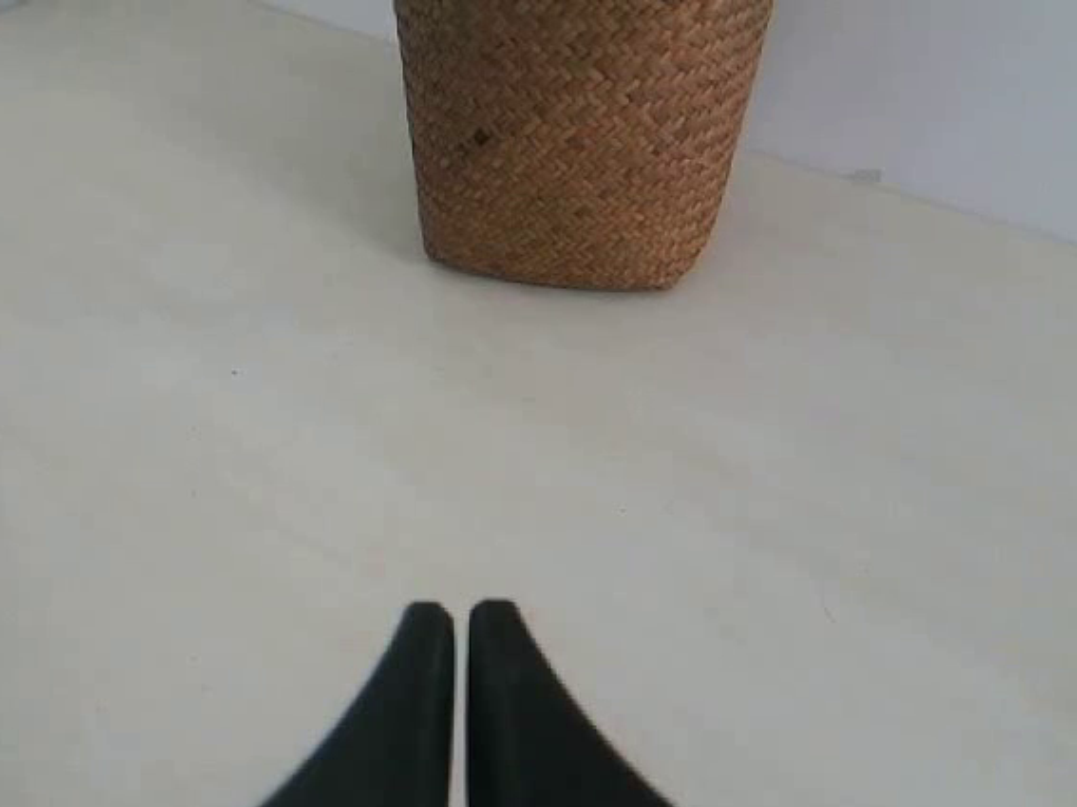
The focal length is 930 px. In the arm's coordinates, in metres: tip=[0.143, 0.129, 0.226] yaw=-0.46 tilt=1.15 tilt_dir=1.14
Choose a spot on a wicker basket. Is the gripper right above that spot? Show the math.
Wicker basket: pixel (578, 122)
Going straight down, the gripper lands: below the image
Error right in the image ≈ 0.053 m
Error up in the image ≈ 0.395 m
Image right, in the arm's axes = (cos(yaw), sin(yaw)) = (cos(-0.46), sin(-0.46)) = (0.896, -0.444)
Image up, in the arm's axes = (-sin(yaw), cos(yaw)) = (0.444, 0.896)
Move = error right * image right + error up * image up = 0.053 * (0.896, -0.444) + 0.395 * (0.444, 0.896) = (0.223, 0.330) m
New position = tip + move = (0.143, 0.129) + (0.223, 0.330) = (0.366, 0.459) m
Length of the move = sqrt(0.223^2 + 0.330^2) = 0.398 m
Lined up (within 0.02 m)? 0.398 >= 0.02, so no
